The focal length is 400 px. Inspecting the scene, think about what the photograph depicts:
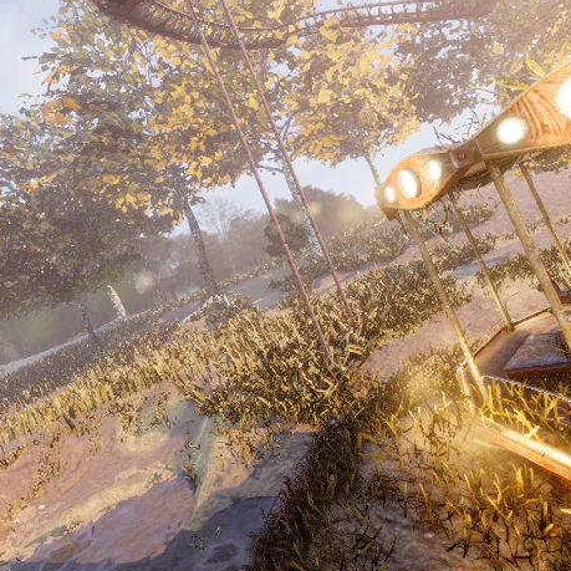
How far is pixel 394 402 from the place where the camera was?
376 inches

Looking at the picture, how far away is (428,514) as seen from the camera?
619 centimetres

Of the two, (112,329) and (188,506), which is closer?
(188,506)

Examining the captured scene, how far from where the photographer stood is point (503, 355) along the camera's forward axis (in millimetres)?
8504

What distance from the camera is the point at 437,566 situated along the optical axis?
5.57 m

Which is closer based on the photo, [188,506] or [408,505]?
[408,505]

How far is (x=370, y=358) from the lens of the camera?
13472mm

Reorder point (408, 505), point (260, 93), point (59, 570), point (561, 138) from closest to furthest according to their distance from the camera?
point (561, 138) → point (408, 505) → point (59, 570) → point (260, 93)

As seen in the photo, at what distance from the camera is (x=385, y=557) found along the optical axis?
5.87 metres

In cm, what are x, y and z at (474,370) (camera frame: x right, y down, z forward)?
(270, 118, 634)

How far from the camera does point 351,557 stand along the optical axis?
19.5 feet

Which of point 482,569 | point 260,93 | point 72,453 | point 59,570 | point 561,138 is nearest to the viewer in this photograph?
point 561,138

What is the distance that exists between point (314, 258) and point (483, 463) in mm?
36512

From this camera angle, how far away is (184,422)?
15471mm

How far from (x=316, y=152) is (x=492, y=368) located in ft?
134

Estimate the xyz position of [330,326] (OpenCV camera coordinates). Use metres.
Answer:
(1.50, 1.40, 14.85)

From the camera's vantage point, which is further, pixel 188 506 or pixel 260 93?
pixel 260 93

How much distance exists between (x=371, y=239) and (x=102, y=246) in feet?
87.7

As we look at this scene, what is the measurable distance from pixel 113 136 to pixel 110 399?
21275 mm

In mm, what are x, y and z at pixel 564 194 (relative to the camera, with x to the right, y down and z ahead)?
(16167, -5510, 24970)

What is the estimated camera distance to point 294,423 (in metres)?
11.8

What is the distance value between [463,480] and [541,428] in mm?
1341

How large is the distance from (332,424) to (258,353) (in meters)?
6.46
